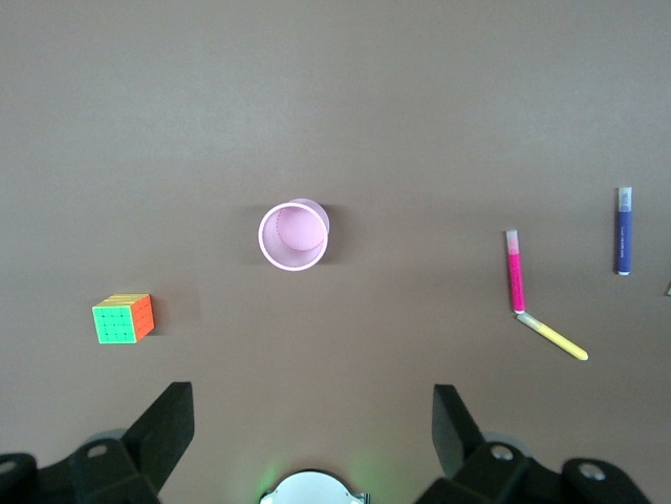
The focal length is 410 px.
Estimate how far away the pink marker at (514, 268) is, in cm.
64.7
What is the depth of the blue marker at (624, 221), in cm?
60.8
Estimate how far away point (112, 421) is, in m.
0.717
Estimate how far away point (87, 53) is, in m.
0.579
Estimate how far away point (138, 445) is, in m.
0.114
